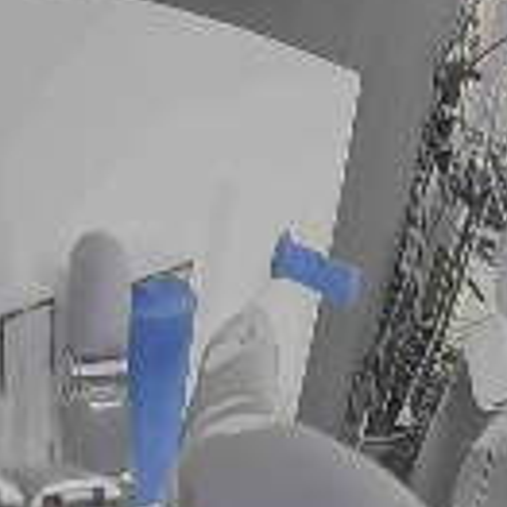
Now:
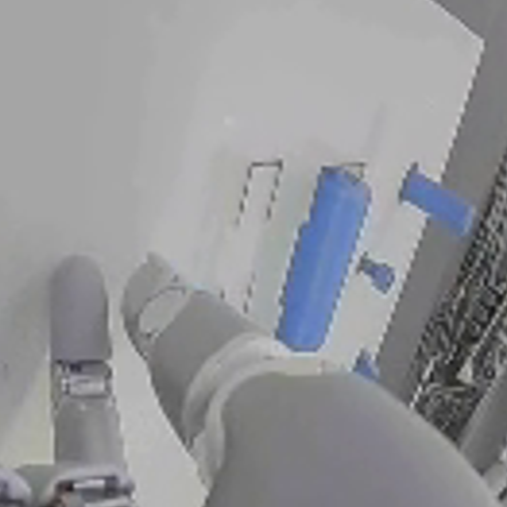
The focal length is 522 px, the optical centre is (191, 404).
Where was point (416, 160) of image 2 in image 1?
[286, 229]
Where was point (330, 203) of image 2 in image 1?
[143, 325]
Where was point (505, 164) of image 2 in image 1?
[414, 197]
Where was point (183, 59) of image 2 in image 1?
out of view
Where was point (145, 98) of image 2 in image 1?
out of view
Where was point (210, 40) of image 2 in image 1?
out of view
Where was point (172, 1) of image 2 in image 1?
out of view
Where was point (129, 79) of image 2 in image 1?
out of view
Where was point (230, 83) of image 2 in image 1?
out of view
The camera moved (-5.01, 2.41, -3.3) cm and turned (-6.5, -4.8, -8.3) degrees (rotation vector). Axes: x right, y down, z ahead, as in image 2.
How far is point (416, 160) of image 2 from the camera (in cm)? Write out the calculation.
Same point in image 1: (286, 229)
Lens distortion: too large to triangulate
Estimated depth ≈ 28.8 cm
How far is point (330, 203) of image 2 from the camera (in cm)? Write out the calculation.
Same point in image 1: (143, 325)
Lens distortion: too large to triangulate
Estimated depth ≈ 18.8 cm
